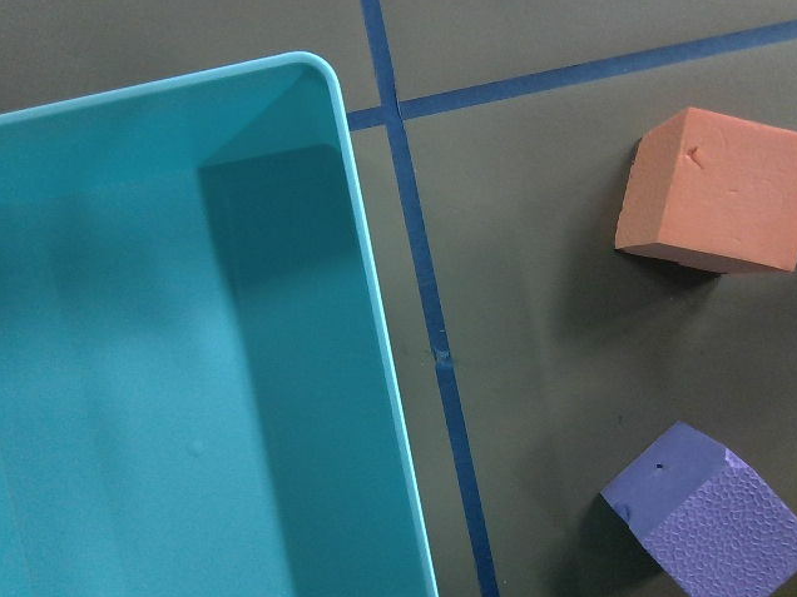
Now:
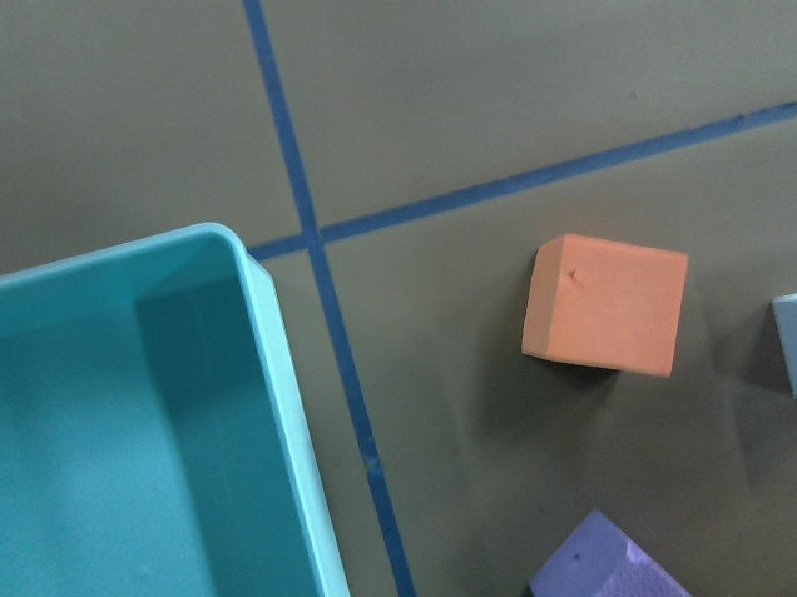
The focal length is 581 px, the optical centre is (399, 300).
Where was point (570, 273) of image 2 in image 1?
[691, 151]
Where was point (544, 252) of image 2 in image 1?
[652, 136]
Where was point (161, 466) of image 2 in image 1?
[219, 344]
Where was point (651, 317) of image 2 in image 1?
[777, 204]
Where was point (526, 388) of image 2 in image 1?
[614, 289]
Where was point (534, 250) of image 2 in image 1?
[635, 140]
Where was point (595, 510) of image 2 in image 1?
[680, 422]
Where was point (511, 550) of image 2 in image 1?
[584, 459]
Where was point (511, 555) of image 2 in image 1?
[583, 464]
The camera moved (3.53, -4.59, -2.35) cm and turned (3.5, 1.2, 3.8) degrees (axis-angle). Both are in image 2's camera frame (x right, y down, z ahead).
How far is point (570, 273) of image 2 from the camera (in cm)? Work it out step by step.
Match in image 1: (691, 151)
Lens distortion: small
Without the rotation = (691, 151) rotated by (-3.5, -1.2, -3.8) degrees = (663, 171)
Disparity in y = 171 - 273 = -102 px
Pixels from centre = 171 - 300 = -129 px
Depth = (focal length * move down - pixels from centre * move ahead) / disparity = (581 * (-4.59) - (-129) * (-2.35)) / (-102) = (-2666.79 - 303.15) / (-102) = -2969.94 / (-102) = 29.1 cm
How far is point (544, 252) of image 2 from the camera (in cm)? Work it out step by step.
Match in image 1: (652, 136)
Lens distortion: small
Without the rotation = (652, 136) rotated by (-3.5, -1.2, -3.8) degrees = (624, 159)
Disparity in y = 159 - 252 = -93 px
Pixels from centre = 159 - 300 = -141 px
Depth = (focal length * move down - pixels from centre * move ahead) / disparity = (581 * (-4.59) - (-141) * (-2.35)) / (-93) = (-2666.79 - 331.35) / (-93) = -2998.14 / (-93) = 32.2 cm
